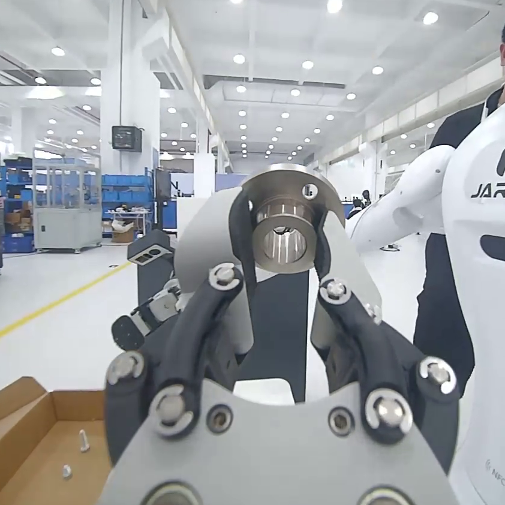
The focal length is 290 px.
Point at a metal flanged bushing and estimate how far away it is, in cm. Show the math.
Location: (290, 199)
Opposite edges: (287, 164), (305, 270)
Size in pixels = sqrt((305 - 287)^2 + (270 - 164)^2) = 108 px
Actual size ≈ 4.9 cm
Depth = focal length * actual size / size in pixels = 290 * 4.9 / 108 = 13.2 cm
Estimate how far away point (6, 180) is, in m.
5.336
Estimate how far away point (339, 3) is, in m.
5.255
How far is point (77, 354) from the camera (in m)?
2.064
